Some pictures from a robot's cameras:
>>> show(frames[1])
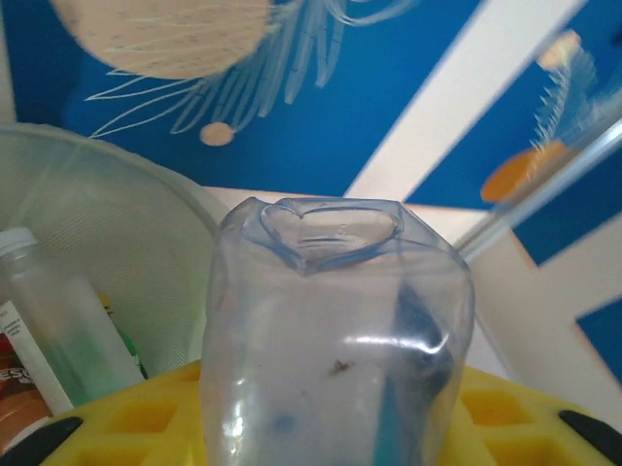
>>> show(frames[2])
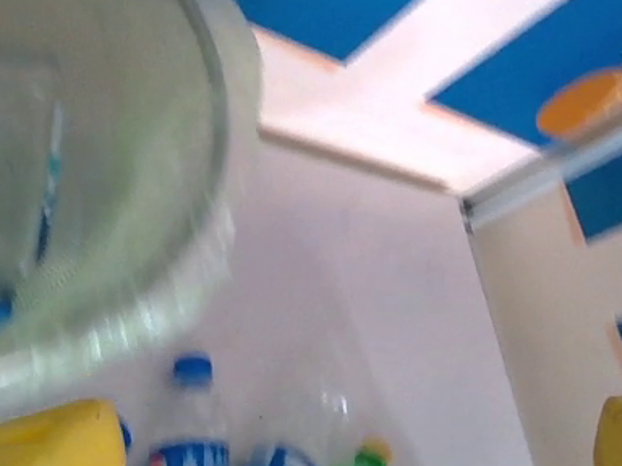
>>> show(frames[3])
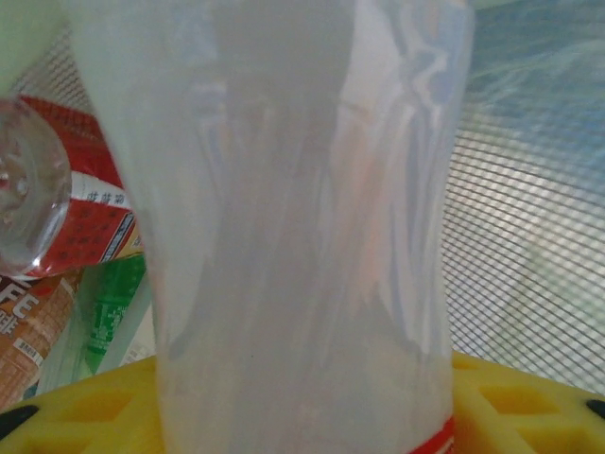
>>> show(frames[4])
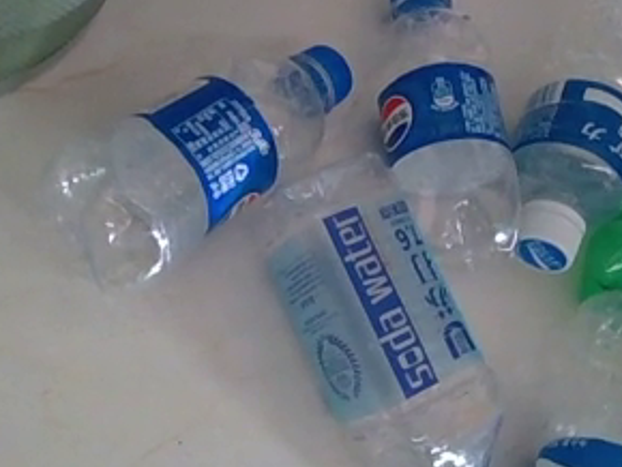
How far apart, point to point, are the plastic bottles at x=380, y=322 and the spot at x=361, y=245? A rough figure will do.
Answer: 3 centimetres
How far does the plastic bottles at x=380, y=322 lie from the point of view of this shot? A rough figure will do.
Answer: 33 centimetres
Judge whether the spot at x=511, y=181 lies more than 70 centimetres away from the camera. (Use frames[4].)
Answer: No
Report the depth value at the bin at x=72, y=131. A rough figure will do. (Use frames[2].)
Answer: 34 centimetres
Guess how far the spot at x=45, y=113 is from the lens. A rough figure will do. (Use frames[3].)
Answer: 13 centimetres
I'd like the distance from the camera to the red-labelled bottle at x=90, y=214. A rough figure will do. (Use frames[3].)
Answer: 13 centimetres
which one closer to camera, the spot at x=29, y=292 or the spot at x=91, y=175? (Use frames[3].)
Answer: The spot at x=91, y=175
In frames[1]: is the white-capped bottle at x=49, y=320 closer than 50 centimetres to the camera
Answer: Yes
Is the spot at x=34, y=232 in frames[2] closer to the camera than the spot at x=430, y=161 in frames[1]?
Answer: Yes
